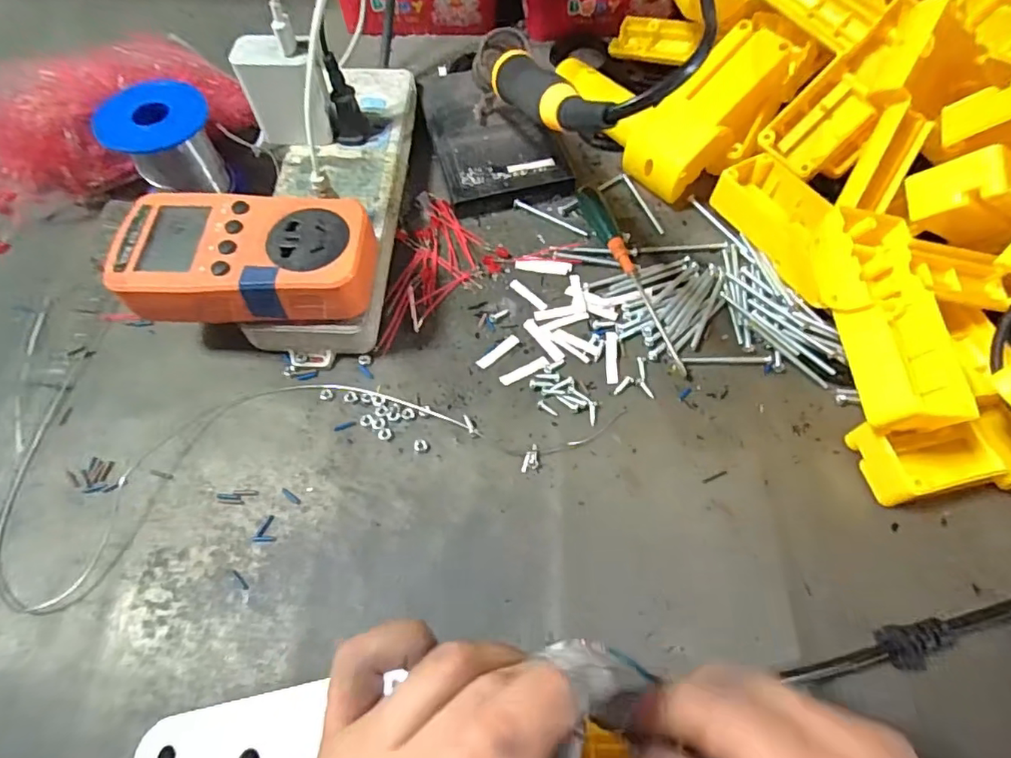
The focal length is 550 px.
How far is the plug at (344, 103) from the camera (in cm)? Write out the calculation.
Endpoints: (329, 50), (348, 145)
Real size ≈ 6.2 cm
Apparent size = sqrt((348 - 329)^2 + (145 - 50)^2) = 97 px
Distance = focal length * real size / apparent size = 550 * 6.2 / 97 = 35.2 cm
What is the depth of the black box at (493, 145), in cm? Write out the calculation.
Endpoints: (468, 71), (499, 209)
Real size ≈ 10.3 cm
Apparent size = sqrt((499 - 468)^2 + (209 - 71)^2) = 141 px
Distance = focal length * real size / apparent size = 550 * 10.3 / 141 = 40.2 cm
